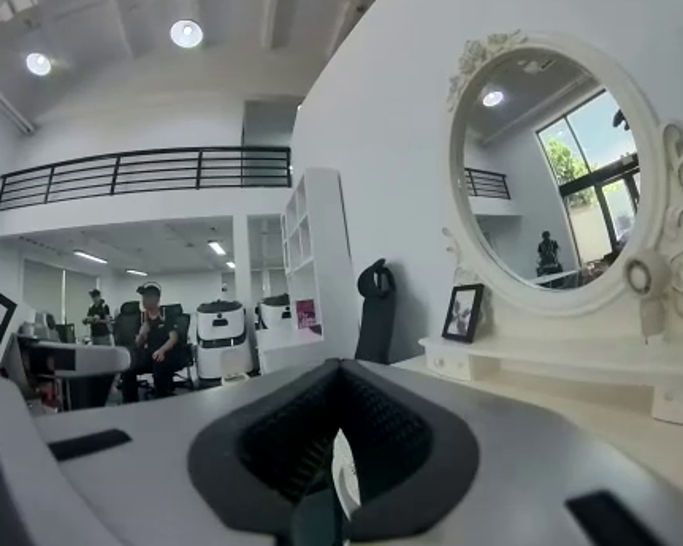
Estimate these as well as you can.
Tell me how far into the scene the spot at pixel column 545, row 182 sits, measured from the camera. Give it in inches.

The spot at pixel column 545, row 182 sits about 16.1 in away.

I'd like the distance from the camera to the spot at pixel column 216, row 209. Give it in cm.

It's roughly 335.2 cm from the lens.

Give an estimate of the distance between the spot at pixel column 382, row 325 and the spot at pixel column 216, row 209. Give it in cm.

I get 340.6 cm.

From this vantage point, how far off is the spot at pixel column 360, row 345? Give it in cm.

Its depth is about 121.5 cm.

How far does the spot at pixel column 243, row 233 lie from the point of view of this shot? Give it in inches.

Looks like 135.3 in.

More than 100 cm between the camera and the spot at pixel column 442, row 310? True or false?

False

